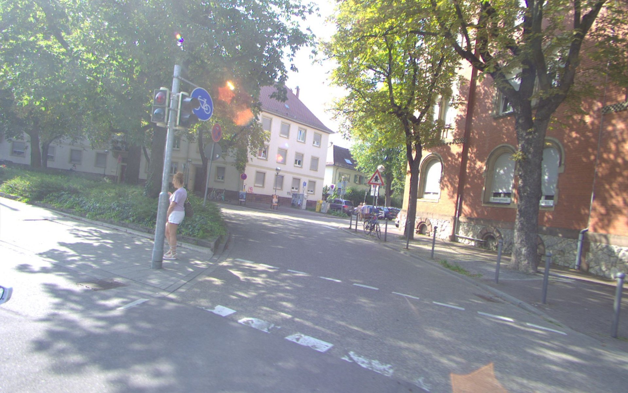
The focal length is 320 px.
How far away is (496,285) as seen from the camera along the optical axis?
7504mm

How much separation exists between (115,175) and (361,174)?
119 ft

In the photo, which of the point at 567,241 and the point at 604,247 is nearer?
the point at 604,247

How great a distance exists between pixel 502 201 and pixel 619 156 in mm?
5097

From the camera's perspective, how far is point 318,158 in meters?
42.7

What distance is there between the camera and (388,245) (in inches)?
503

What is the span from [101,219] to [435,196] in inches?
639

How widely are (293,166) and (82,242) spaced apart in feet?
109

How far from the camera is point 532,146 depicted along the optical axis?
9331 millimetres

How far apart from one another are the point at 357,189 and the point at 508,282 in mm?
47535

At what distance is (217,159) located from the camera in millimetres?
10955

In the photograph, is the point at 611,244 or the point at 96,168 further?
the point at 96,168

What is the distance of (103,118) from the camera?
36.5 feet

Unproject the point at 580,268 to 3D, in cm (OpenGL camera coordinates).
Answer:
(894, -206, -1088)

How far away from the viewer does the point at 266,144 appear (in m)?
36.7

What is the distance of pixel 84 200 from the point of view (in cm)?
1041

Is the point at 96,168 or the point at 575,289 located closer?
the point at 575,289

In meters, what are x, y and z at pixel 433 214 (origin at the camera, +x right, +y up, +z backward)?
(6.72, -0.48, -18.42)

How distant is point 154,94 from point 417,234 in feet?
53.9

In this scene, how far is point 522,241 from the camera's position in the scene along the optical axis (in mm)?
9385

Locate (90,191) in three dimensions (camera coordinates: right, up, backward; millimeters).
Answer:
(-9029, 521, -12931)

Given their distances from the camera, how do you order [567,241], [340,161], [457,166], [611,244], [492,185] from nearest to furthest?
[611,244]
[567,241]
[492,185]
[457,166]
[340,161]

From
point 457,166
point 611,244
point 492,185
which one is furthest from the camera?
point 457,166
